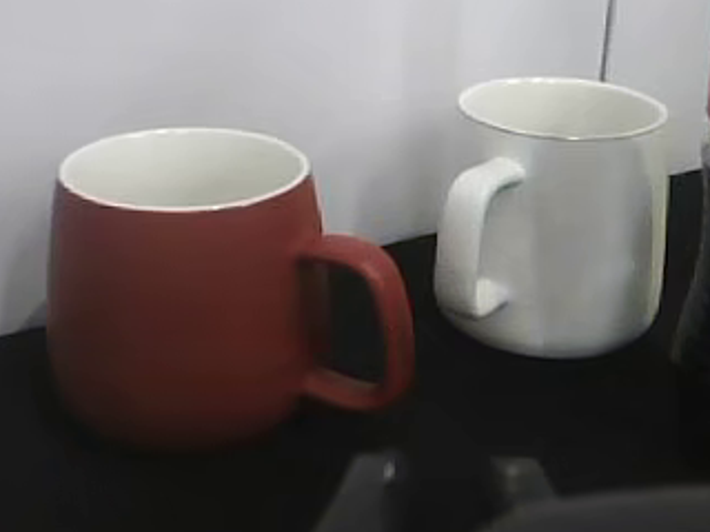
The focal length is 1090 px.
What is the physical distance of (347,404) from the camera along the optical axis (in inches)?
13.76

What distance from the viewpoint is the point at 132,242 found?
12.81 inches

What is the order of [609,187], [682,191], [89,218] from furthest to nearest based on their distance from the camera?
[682,191], [609,187], [89,218]

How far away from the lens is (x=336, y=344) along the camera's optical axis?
408 mm

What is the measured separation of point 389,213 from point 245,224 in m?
0.175

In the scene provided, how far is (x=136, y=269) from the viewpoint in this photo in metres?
0.327

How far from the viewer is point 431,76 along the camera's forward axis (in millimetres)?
480

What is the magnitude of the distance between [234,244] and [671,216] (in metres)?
0.282

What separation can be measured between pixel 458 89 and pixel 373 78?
0.047 m

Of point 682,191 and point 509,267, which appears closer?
point 509,267

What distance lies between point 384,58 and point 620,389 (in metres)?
0.176

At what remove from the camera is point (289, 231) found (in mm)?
337

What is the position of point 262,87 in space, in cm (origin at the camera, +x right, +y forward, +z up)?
(-3.7, 43.7, 7.1)

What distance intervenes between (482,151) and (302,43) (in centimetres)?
9.7

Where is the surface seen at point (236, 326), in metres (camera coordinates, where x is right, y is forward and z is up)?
(-0.036, 0.333, -0.018)

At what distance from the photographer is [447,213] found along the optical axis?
37.0 centimetres

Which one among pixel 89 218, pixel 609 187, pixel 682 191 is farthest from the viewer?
pixel 682 191

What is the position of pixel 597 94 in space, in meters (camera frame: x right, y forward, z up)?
(0.098, 0.436, 0.070)

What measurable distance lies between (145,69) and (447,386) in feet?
0.529

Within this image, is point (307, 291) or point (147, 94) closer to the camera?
point (307, 291)

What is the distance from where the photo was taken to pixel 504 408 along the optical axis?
369mm

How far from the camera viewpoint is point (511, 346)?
40.5cm

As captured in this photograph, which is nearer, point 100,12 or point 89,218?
point 89,218
